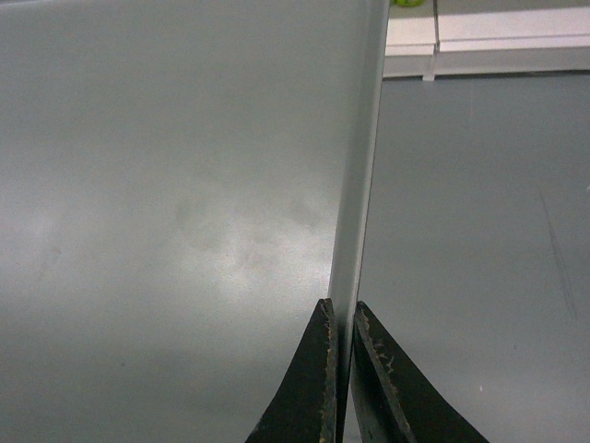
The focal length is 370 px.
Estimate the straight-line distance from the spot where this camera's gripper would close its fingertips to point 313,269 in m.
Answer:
0.016

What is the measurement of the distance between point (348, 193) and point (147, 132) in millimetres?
80

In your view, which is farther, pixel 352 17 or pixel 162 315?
pixel 352 17

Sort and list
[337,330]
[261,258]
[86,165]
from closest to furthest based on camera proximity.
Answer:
[337,330]
[261,258]
[86,165]

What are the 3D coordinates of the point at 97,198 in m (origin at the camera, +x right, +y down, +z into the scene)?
(-0.074, -0.011, 0.133)

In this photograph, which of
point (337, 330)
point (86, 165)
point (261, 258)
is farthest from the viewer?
point (86, 165)

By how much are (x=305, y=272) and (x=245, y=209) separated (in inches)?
1.15

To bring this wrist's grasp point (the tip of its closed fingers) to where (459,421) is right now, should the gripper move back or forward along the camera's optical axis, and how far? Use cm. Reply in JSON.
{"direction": "back", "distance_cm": 4.0}

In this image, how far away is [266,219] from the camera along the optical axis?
11.9 cm

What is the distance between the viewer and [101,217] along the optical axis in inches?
5.08

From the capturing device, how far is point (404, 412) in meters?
0.063

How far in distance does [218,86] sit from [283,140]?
0.127 feet

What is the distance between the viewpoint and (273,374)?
10.7 cm

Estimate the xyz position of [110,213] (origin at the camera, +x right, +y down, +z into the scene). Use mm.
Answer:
(-67, -6, 129)

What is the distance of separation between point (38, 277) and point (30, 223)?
2.3 centimetres

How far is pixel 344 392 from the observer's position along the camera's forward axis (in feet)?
0.289

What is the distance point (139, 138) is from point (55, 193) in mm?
38

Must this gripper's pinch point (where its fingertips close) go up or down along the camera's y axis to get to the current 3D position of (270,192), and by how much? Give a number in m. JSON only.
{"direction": "up", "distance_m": 0.035}

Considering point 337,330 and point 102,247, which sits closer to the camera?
point 337,330

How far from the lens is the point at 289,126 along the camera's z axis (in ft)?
0.422

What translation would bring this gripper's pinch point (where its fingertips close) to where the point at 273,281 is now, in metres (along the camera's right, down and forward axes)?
(-0.018, -0.007, 0.011)

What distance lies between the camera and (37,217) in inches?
5.38

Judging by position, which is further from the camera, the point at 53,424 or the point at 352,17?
the point at 352,17

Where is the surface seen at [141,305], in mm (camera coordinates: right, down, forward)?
(-52, 24, 119)

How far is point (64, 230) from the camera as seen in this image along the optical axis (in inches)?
5.16

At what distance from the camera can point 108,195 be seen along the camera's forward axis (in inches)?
5.20
